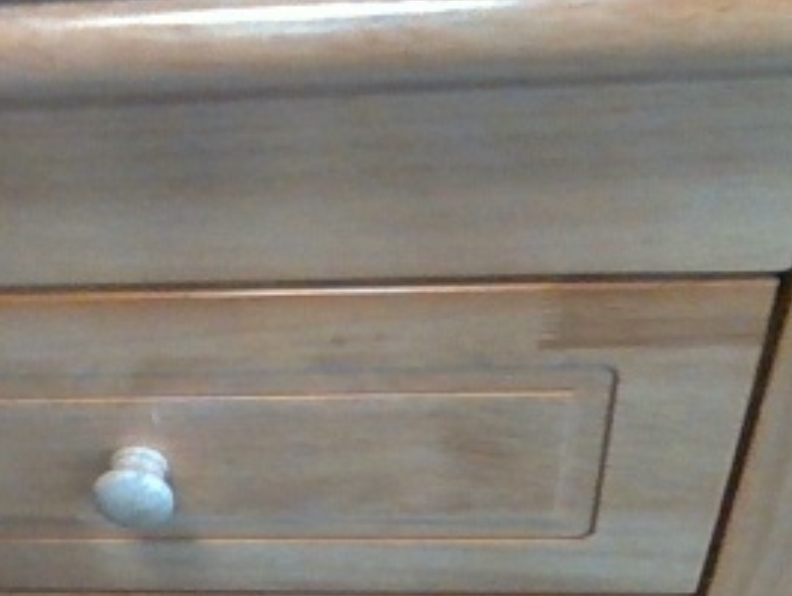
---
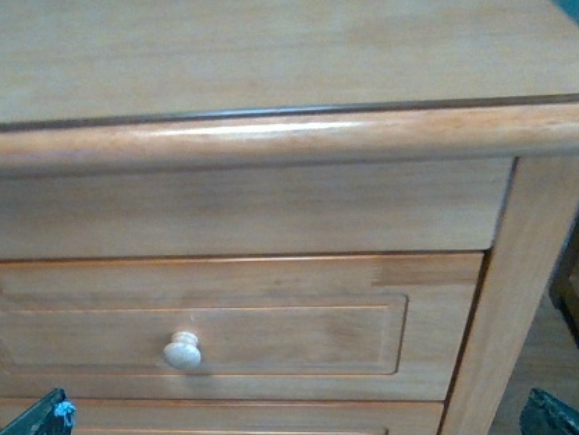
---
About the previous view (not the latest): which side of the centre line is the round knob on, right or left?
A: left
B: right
A
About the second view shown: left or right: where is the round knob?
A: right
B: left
B
